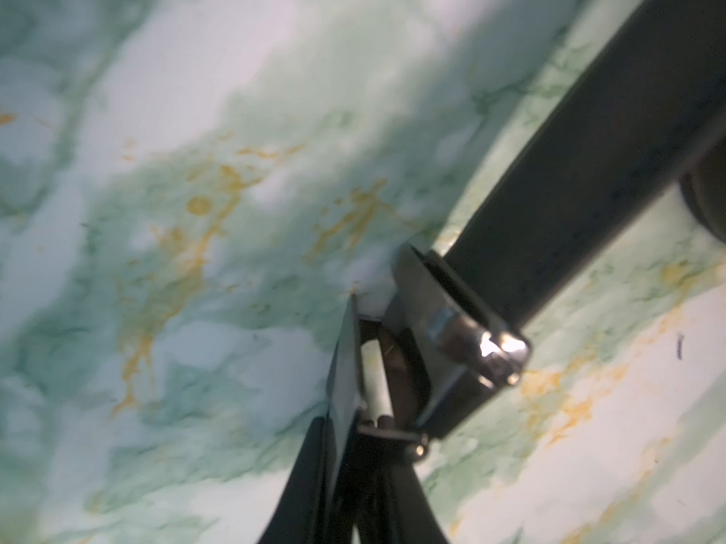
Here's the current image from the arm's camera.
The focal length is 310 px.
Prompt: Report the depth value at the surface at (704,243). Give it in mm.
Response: 101 mm from the camera.

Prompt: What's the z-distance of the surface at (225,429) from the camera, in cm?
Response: 9.5 cm or so.

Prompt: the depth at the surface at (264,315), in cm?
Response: The surface at (264,315) sits about 8.4 cm away.

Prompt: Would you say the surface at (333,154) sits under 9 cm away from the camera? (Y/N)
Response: Y

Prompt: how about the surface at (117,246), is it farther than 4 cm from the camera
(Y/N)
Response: Y

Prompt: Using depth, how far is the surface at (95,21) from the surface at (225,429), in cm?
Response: approx 9.9 cm

